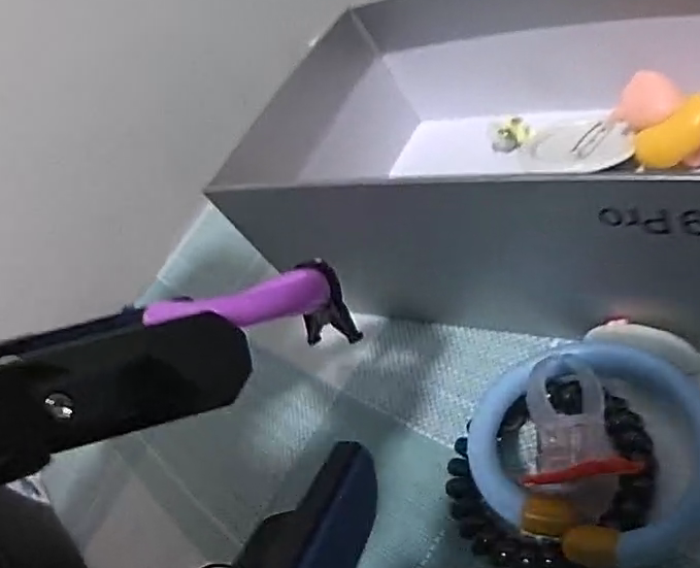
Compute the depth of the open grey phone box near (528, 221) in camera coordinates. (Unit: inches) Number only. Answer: 5.0
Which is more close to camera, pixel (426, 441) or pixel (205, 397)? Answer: pixel (205, 397)
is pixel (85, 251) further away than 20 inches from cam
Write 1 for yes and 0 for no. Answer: 1
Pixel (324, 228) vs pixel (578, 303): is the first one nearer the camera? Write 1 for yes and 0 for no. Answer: 0
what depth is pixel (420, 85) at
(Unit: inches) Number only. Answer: 9.6
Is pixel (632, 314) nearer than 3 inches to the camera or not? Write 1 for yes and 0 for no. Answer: 0
